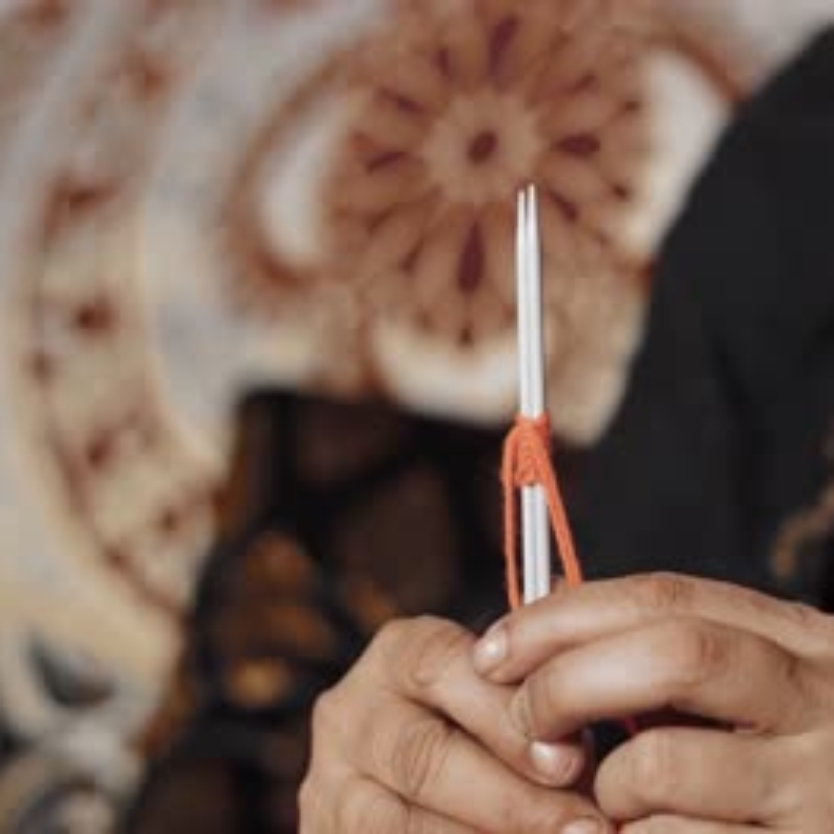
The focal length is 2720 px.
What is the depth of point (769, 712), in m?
0.601
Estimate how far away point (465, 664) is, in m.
0.638
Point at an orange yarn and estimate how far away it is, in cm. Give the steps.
Pixel: (532, 475)
Endpoints: (522, 601), (525, 418)
Size in pixels = √((525 - 522)² + (601 - 418)²) = 183 px
Actual size ≈ 4.2 cm
Depth = focal length · actual size / size in pixels = 2720 · 4.2 / 183 = 62.4 cm
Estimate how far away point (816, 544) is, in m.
0.915
